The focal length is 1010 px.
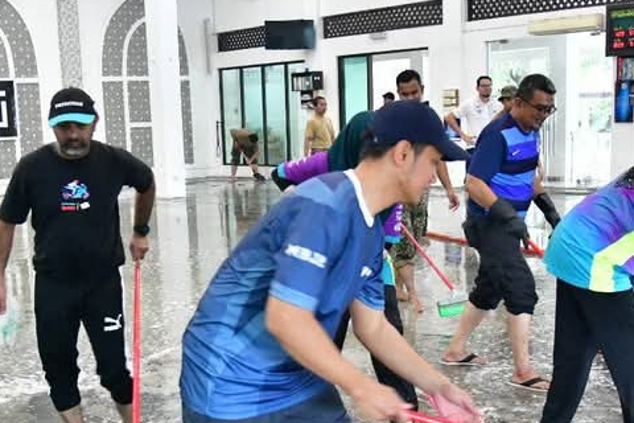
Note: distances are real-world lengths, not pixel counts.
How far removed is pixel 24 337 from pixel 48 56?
13387mm

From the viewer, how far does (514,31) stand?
1547cm

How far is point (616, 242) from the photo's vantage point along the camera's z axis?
363cm

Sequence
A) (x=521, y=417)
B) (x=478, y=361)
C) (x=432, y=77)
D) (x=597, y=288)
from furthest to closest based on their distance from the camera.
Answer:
(x=432, y=77) → (x=478, y=361) → (x=521, y=417) → (x=597, y=288)

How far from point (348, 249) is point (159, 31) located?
15.0 m

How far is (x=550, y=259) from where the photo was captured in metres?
3.86

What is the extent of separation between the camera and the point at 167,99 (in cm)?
1709

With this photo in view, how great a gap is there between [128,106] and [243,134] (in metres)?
2.46

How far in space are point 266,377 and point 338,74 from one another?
16451 millimetres

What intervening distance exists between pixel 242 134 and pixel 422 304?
1268 centimetres

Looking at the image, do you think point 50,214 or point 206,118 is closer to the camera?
point 50,214

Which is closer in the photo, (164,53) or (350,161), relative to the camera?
(350,161)

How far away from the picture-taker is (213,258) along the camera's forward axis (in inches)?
386

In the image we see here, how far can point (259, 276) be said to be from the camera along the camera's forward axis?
2.35 meters

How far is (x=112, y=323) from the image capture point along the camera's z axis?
399cm

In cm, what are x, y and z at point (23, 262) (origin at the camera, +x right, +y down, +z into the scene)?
(-302, 52, 1026)

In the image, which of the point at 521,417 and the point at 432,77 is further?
the point at 432,77

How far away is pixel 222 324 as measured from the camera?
2379mm

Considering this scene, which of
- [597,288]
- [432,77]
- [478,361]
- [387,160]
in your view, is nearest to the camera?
[387,160]

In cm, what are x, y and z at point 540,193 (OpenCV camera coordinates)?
(128, -10, 590)

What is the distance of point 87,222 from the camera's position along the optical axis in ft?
12.8

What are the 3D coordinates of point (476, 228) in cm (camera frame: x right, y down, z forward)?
(82, 9, 526)

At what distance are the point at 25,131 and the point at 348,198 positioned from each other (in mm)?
17787
